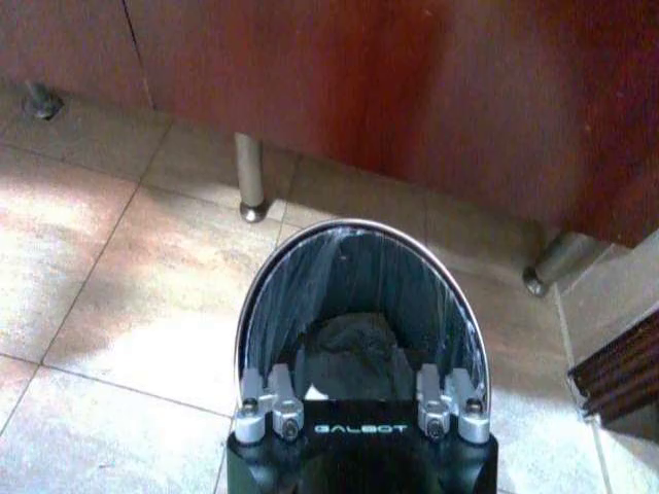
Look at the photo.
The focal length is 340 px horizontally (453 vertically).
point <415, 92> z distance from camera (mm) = 407
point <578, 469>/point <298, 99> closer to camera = point <298, 99>
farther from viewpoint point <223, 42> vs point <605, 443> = point <605, 443>
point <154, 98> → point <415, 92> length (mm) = 355
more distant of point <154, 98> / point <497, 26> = point <154, 98>
